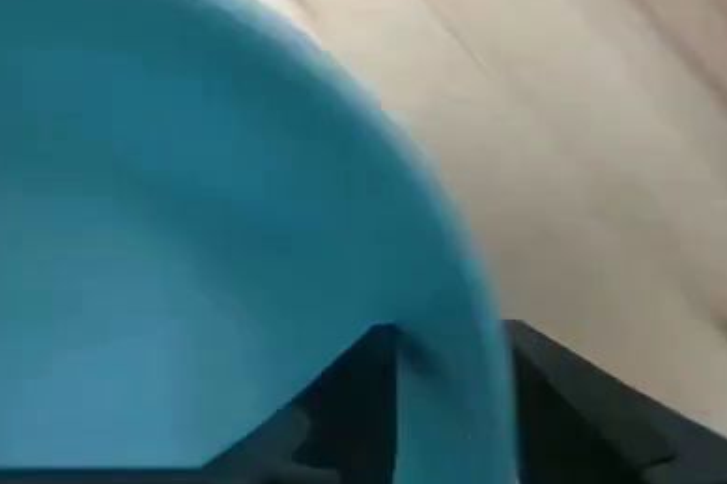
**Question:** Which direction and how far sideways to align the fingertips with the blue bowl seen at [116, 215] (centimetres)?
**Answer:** left: 6.9

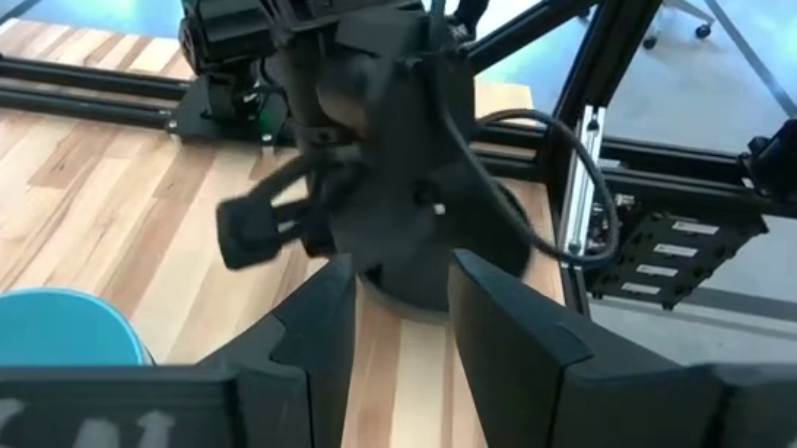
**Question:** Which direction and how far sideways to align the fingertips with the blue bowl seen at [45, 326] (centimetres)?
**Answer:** left: 18.9

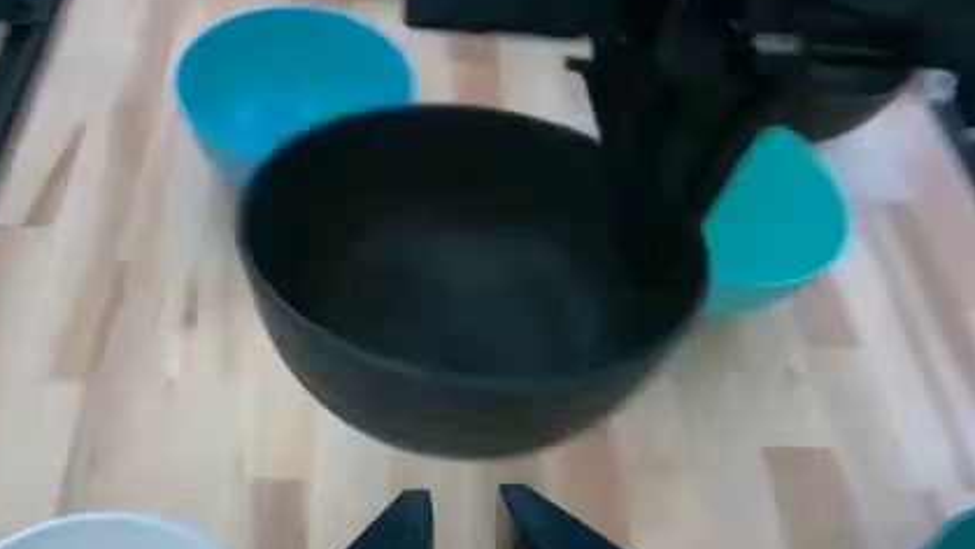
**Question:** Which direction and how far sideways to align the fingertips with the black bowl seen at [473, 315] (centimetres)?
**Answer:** right: 1.9

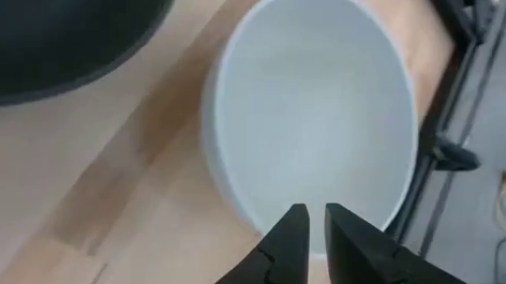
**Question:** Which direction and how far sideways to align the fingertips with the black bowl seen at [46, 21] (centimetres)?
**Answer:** left: 11.9

